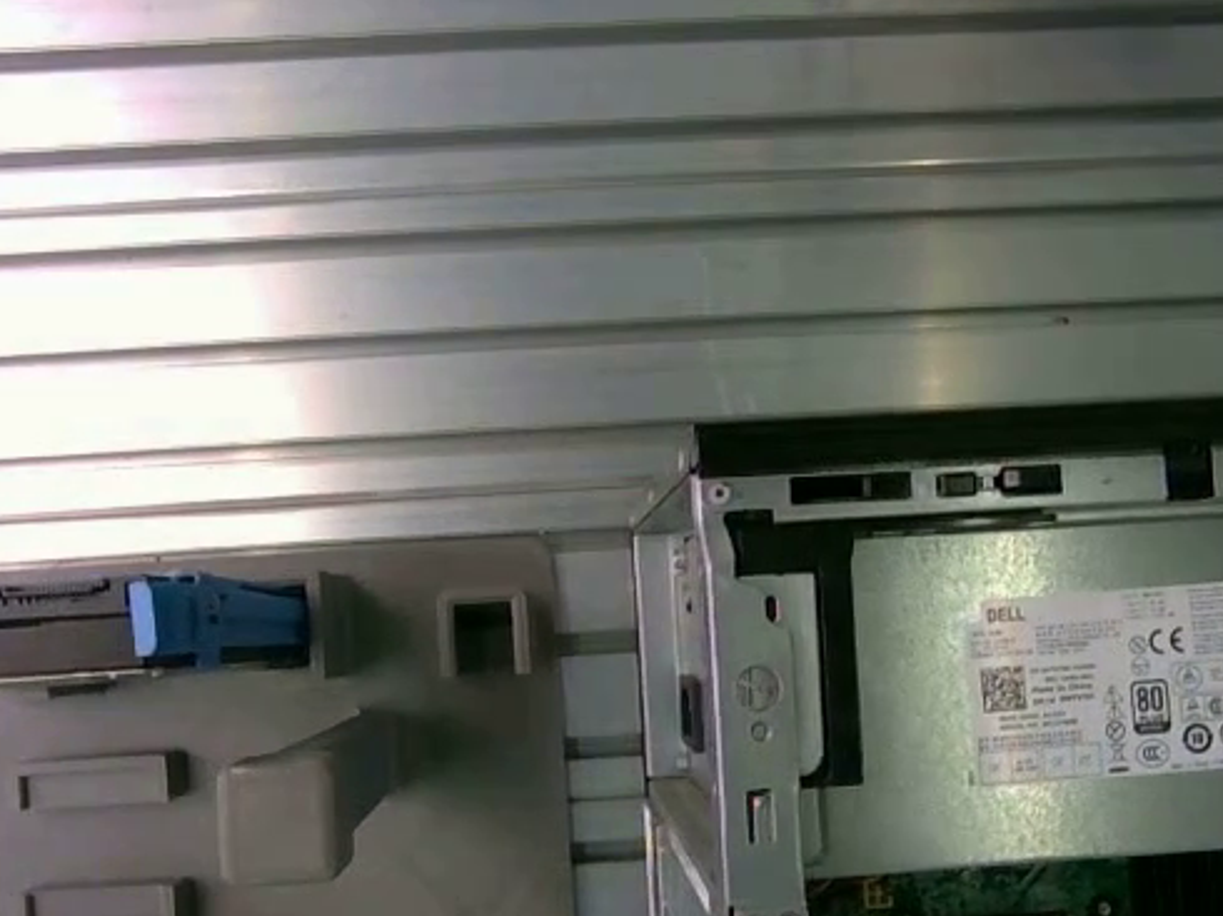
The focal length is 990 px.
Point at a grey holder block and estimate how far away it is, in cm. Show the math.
Pixel: (151, 907)
Edges: (25, 915), (192, 908)
Apparent size = sqrt((192 - 25)^2 + (915 - 908)^2) = 167 px
True size: about 6.0 cm
Depth = focal length * true size / apparent size = 990 * 6.0 / 167 = 35.6 cm
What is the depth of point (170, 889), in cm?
35.3
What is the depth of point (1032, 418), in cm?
21.3
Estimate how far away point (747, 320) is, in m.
0.385
